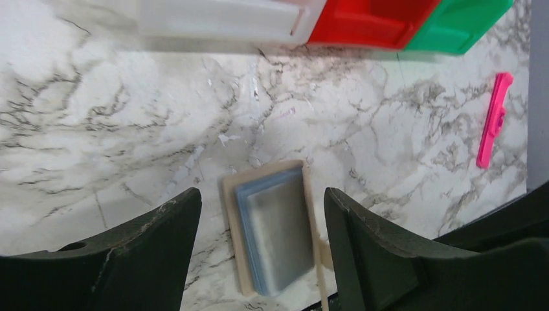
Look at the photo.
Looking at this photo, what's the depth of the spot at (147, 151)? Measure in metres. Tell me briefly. 0.193 m, roughly.
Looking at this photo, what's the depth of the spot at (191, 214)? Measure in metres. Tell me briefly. 0.128 m, roughly.
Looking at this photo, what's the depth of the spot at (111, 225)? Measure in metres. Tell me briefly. 0.184 m, roughly.
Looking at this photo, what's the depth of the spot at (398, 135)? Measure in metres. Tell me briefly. 0.334 m, roughly.
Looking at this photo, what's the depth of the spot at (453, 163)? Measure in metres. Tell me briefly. 0.405 m, roughly.
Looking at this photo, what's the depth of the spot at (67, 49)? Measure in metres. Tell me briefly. 0.166 m, roughly.
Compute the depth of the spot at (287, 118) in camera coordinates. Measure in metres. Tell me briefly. Maybe 0.250 m.
